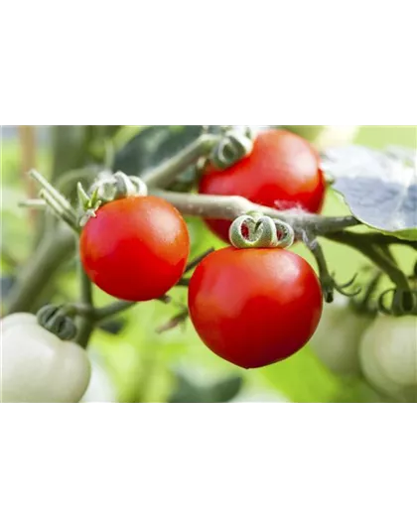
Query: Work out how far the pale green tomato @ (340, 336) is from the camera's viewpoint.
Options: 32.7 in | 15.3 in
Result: 15.3 in
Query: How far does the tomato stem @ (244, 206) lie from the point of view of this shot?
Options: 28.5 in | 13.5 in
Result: 13.5 in
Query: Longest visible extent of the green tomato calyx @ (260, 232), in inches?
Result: 0.7 in
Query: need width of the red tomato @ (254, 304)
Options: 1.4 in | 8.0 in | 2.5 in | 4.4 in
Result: 1.4 in
